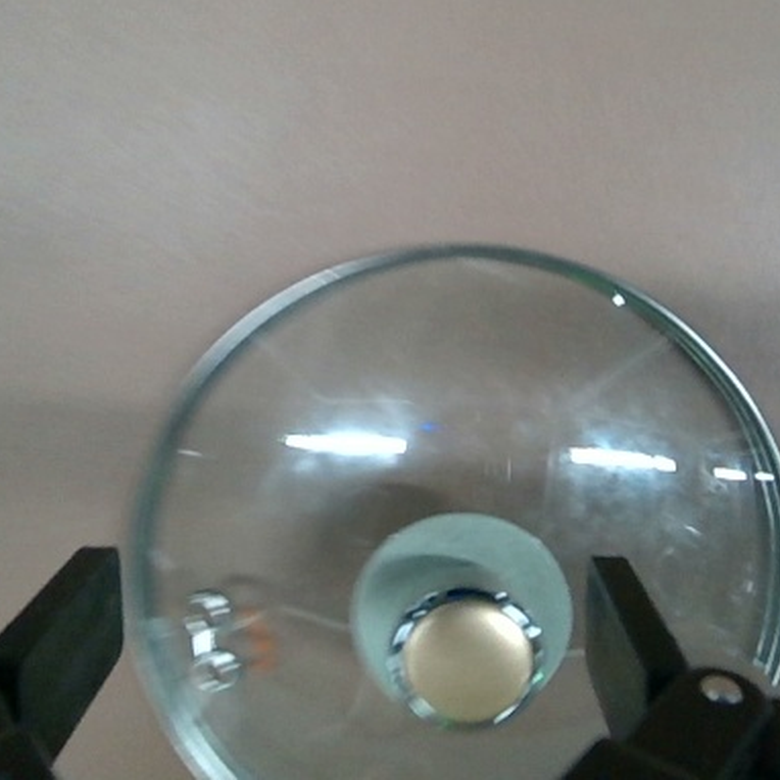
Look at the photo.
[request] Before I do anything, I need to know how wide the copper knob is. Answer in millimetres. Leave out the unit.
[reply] 68
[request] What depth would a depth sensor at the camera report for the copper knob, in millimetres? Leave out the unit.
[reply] 230
